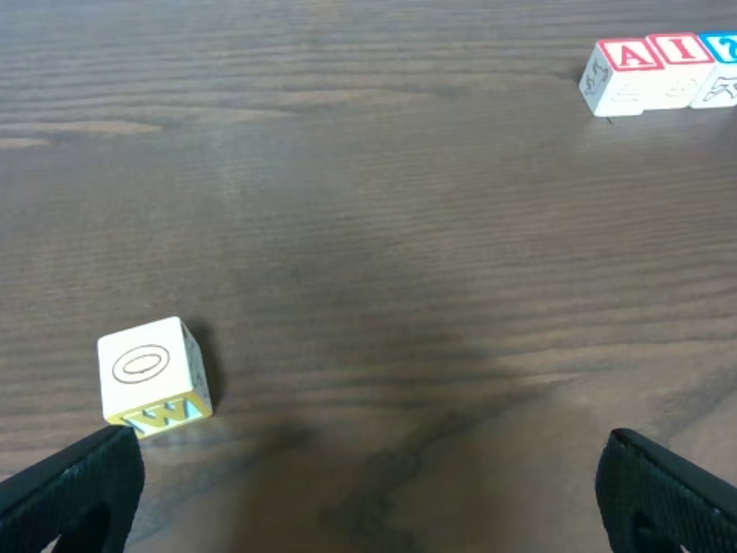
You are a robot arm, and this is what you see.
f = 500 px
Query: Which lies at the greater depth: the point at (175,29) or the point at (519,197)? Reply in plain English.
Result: The point at (175,29) is further.
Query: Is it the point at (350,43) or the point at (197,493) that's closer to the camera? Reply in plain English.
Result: Closer: the point at (197,493)
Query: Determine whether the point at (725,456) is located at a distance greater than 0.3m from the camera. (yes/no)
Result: no
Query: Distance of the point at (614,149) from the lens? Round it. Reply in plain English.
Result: Maybe 0.28m.
